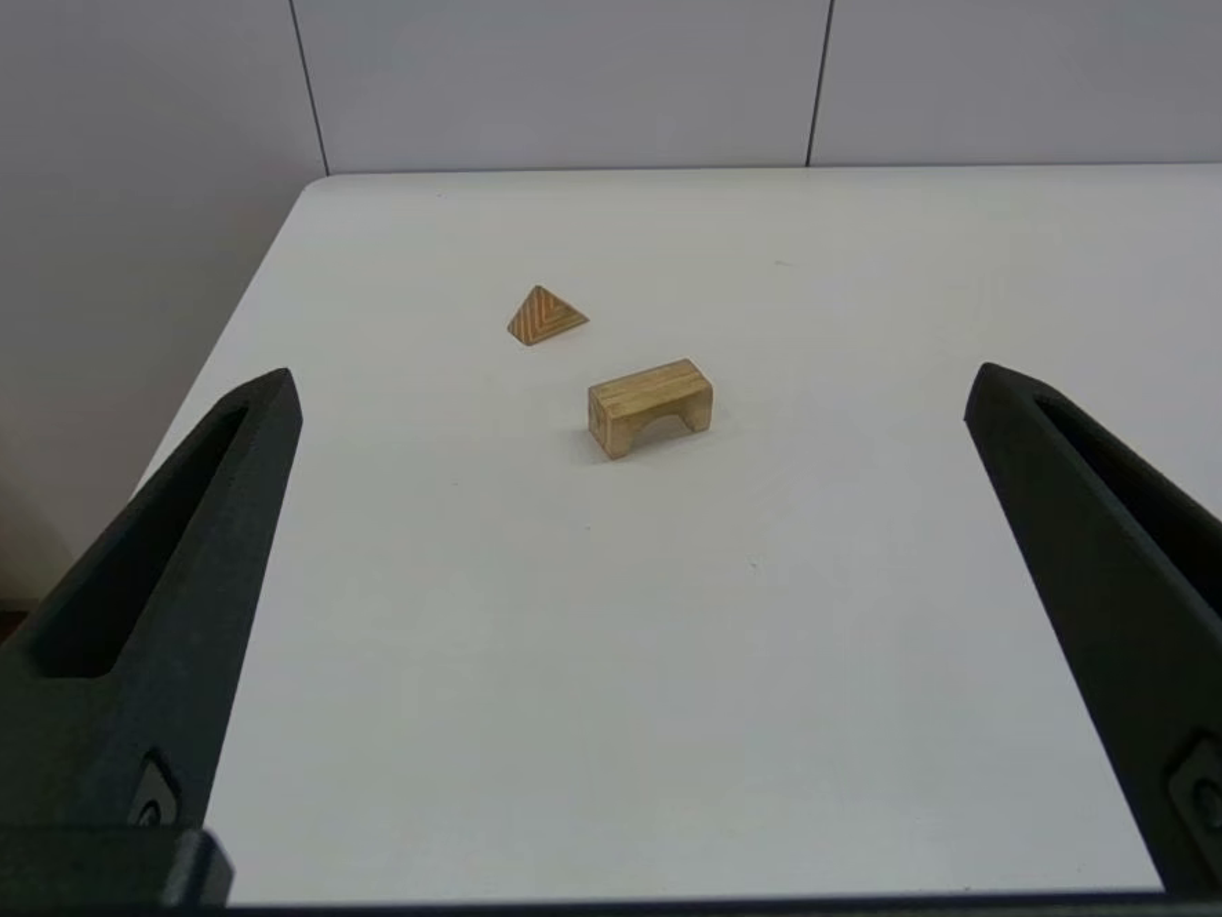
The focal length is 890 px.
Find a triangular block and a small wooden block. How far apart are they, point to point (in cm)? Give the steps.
Triangular block: at (546, 315), depth ≈ 55.7 cm
Small wooden block: at (669, 390), depth ≈ 46.9 cm
Offset across the image ≈ 8.5 cm
Depth offset = 55.7 − 46.9 = 8.8 cm
Distance = √(offset across the image² + depth offset²) = √(8.5² + 8.8²) = 12.2 cm
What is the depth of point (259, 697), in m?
0.367
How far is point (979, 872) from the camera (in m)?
0.311
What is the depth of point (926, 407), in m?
0.501
